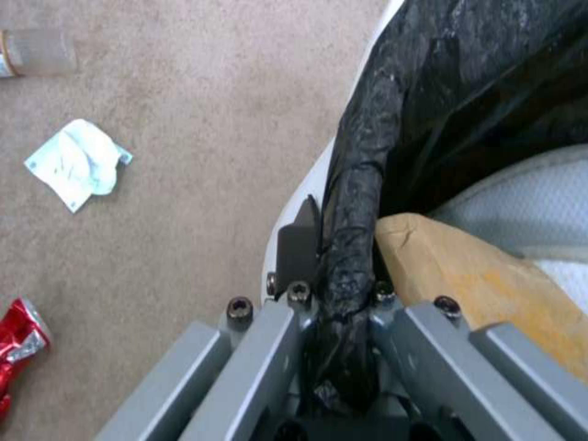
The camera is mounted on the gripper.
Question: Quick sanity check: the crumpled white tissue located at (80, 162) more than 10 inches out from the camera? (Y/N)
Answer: Y

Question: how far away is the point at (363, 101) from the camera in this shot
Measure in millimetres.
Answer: 115 millimetres

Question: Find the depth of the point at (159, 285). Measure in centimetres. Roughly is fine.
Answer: 41 centimetres

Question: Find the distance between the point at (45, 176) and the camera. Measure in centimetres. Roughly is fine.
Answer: 42 centimetres

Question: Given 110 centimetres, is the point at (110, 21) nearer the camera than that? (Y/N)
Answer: Y

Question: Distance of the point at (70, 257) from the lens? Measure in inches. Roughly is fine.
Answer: 16 inches

